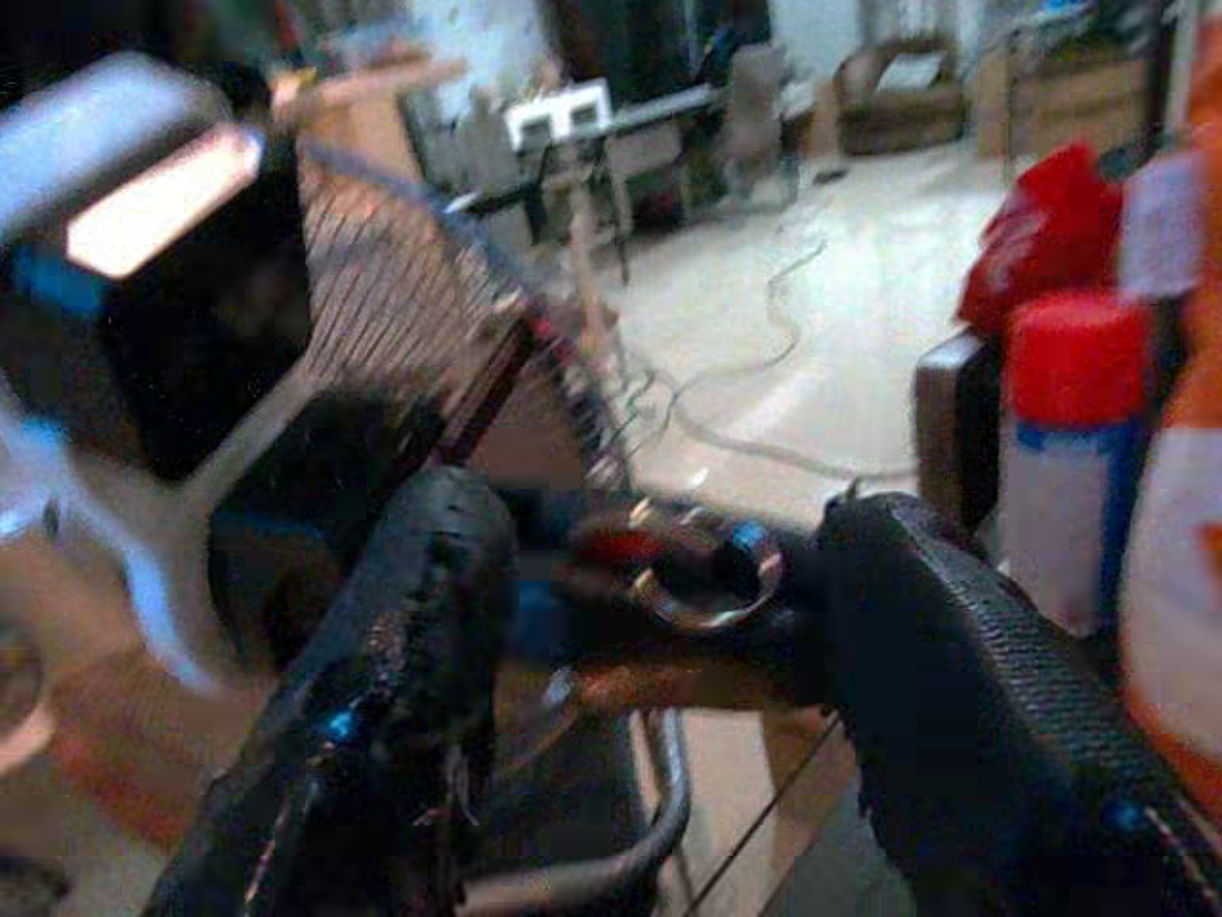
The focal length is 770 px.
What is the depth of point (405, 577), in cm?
7.0
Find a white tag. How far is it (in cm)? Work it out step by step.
Position in the image: (1159, 230)
Endpoints: (1160, 159), (1160, 297)
Size in pixels = 297 − 159 = 138 px
True size ≈ 5.2 cm
Depth = focal length × true size / size in pixels = 770 × 5.2 / 138 = 29.0 cm
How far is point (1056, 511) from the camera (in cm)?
40.9
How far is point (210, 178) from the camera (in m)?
0.10
